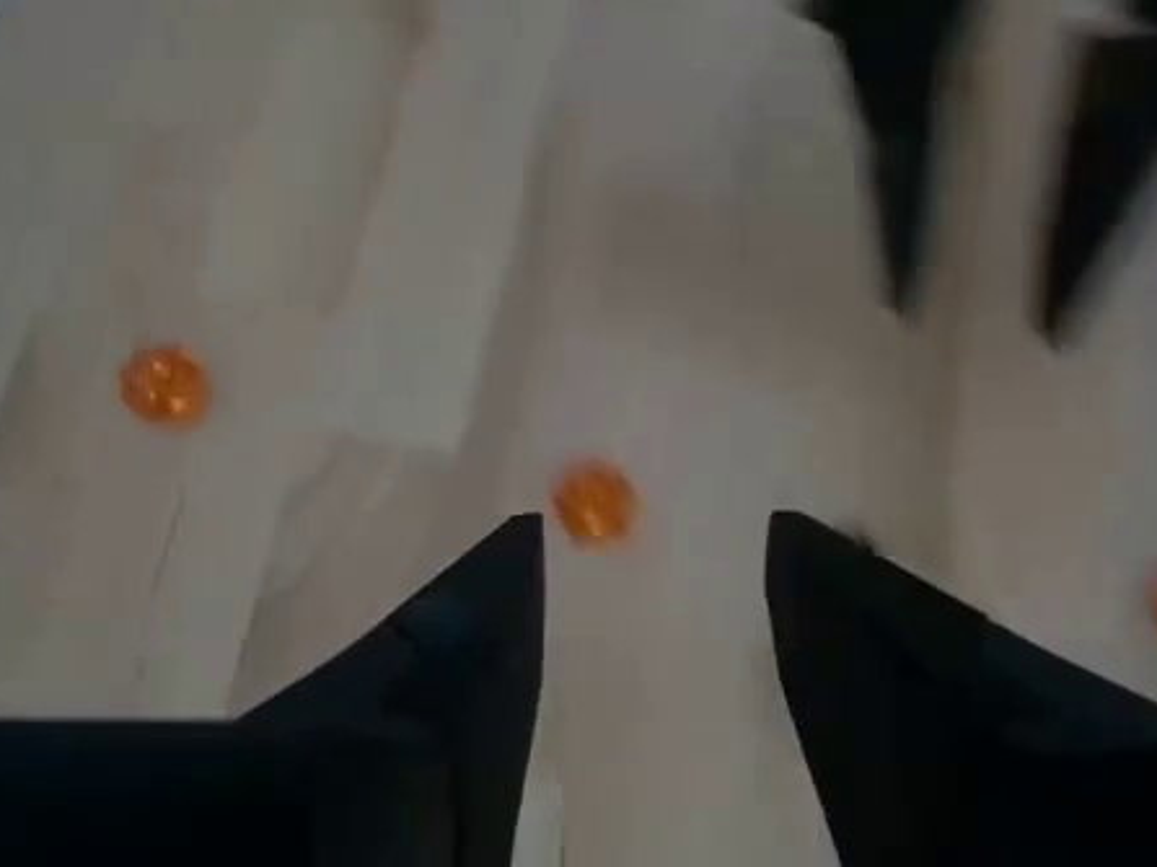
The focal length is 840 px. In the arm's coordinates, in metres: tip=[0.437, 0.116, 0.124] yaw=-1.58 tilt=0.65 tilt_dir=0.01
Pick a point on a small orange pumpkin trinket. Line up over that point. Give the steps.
Small orange pumpkin trinket: pixel (164, 376)
Going straight down, the gripper lands at: (615, 607)
Offset right in the image ≈ -0.133 m
Offset up in the image ≈ 0.066 m
Image right, in the arm's axes = (cos(yaw), sin(yaw)) = (cos(-1.58), sin(-1.58)) = (-0.009, -1.000)
Image up, in the arm's axes = (-sin(yaw), cos(yaw)) = (1.000, -0.009)
Move = offset right * image right + offset up * image up = -0.133 * (-0.009, -1.000) + 0.066 * (1.000, -0.009) = (0.067, 0.132) m
Goal = tip + move = (0.437, 0.116) + (0.067, 0.132) = (0.504, 0.248) m
Length of the move = sqrt(0.067^2 + 0.132^2) = 0.148 m
Lined up already (within 0.02 m)? 0.148 >= 0.02, so no
